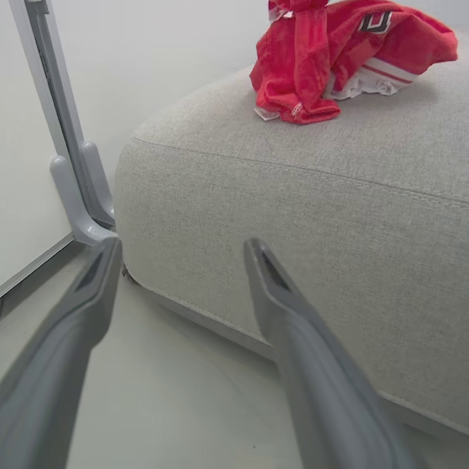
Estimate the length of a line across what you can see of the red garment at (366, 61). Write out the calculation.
Actual span: about 18.1 cm
Endpoints: (256, 61), (443, 61)
Span in the image = 443 - 256 = 187 px
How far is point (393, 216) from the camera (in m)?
0.247
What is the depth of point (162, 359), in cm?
51.2
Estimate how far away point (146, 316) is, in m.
0.583
